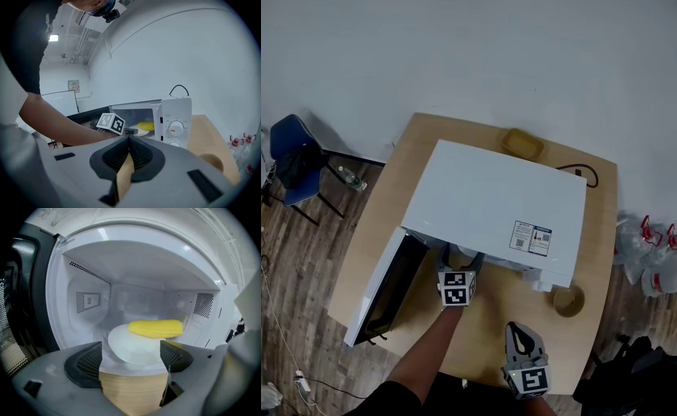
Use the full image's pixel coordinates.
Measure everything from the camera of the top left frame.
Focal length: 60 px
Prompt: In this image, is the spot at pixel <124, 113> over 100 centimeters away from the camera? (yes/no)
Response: No

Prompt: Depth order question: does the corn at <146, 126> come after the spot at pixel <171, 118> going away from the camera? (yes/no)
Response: Yes

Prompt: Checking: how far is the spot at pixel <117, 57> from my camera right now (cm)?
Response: Estimated at 97.8 centimeters.

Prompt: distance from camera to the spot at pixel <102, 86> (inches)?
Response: About 58.7 inches.

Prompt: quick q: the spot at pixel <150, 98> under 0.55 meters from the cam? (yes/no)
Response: No

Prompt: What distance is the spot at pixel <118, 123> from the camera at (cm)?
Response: It's about 22.3 centimeters away.

